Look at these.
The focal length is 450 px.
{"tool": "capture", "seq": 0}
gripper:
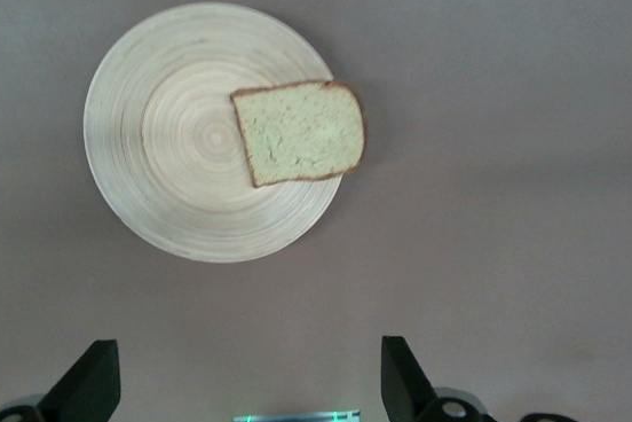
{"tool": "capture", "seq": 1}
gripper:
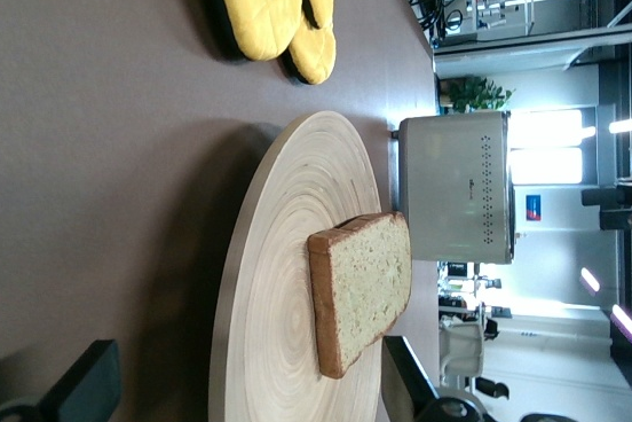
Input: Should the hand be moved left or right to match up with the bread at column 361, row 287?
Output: right
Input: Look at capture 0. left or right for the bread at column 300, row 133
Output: right
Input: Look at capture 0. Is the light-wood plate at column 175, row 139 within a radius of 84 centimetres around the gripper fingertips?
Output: yes
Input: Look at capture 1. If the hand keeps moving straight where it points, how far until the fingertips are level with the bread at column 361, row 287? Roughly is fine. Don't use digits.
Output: twenty centimetres
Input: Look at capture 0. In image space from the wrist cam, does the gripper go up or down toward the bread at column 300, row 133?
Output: up
